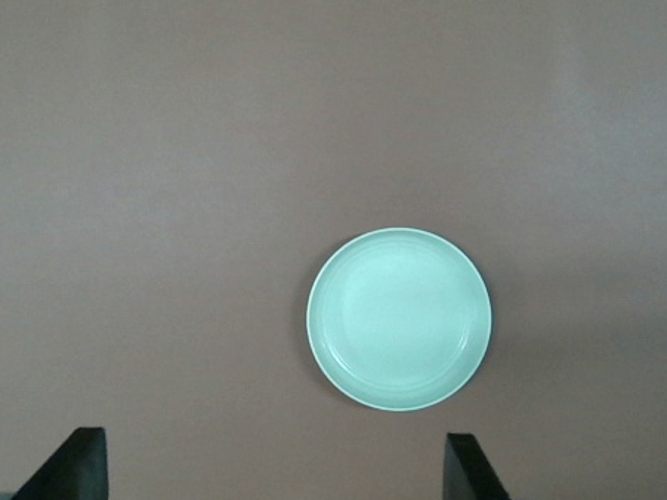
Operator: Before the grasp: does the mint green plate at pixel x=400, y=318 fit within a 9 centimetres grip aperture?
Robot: No.
